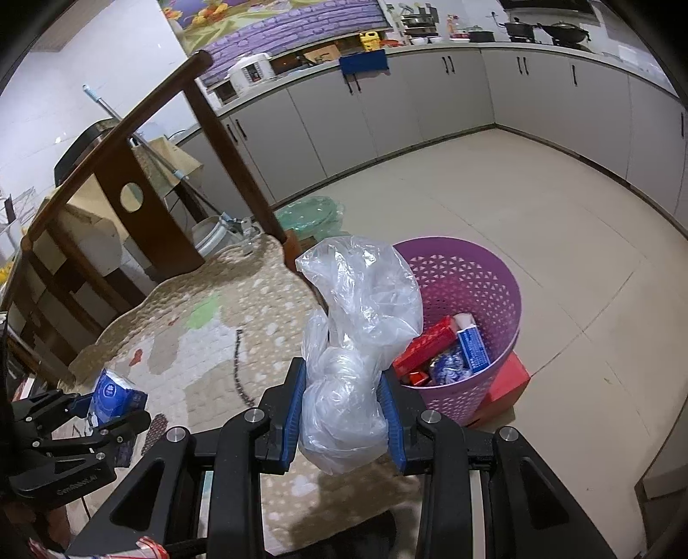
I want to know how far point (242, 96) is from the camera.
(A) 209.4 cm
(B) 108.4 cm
(B)
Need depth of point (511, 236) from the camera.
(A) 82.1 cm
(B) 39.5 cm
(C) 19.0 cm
(A)
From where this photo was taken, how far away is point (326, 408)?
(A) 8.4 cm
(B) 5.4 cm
(A)
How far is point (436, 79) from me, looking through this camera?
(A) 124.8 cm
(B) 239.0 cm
(A)
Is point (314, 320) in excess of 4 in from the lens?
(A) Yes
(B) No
(A)
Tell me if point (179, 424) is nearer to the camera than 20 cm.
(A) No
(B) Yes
(A)
